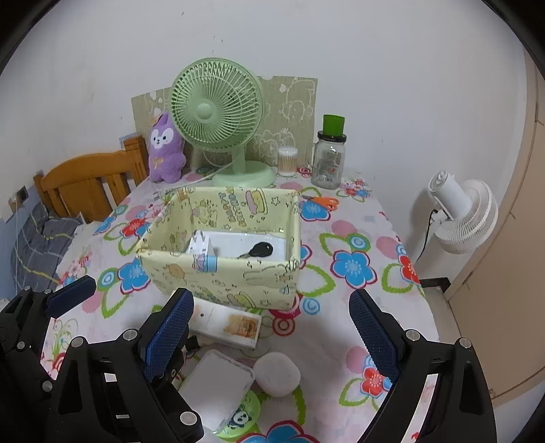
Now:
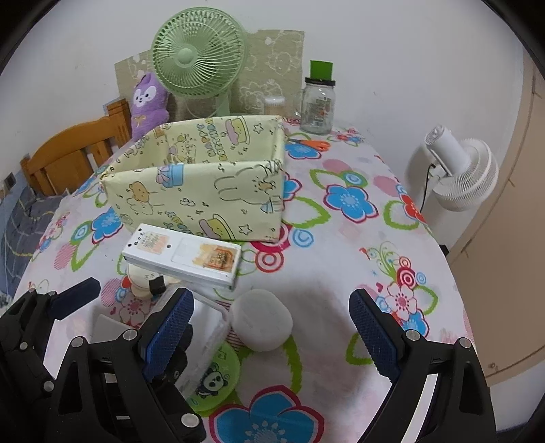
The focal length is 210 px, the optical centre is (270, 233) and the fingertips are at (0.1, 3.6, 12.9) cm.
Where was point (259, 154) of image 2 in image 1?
[276, 223]
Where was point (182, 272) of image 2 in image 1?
[215, 337]
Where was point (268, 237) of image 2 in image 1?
[283, 308]
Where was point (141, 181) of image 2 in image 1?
[178, 264]
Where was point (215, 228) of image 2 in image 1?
[240, 300]
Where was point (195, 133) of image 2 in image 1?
[216, 200]
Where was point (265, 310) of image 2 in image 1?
[280, 368]
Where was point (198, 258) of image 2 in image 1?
[228, 327]
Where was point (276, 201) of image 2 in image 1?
[292, 287]
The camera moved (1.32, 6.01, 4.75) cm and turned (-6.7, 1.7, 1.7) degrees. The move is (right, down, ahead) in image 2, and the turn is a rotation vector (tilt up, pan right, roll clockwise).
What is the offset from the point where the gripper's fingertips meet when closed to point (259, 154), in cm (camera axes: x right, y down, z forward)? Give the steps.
Same point in image 1: (276, 223)
Lens distortion: too large to triangulate
Depth ≈ 29.7 cm
Right of the camera ≈ -1.7 cm
Down from the camera ≈ -11.7 cm
Offset = (right, down, depth) - fingertips = (-1.7, -11.7, 29.7) - (0.1, 3.6, 12.9) = (-1.8, -15.3, 16.8) cm
Between the fingers? no
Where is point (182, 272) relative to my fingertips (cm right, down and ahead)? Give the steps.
Same point in image 1: (215, 337)
Lens distortion: too large to triangulate
Depth ≈ 17.7 cm
Right of the camera ≈ -8.0 cm
Down from the camera ≈ 3.5 cm
Offset = (right, down, depth) - fingertips = (-8.0, 3.5, 17.7) - (0.1, 3.6, 12.9) = (-8.1, -0.1, 4.8) cm
Between the fingers? no
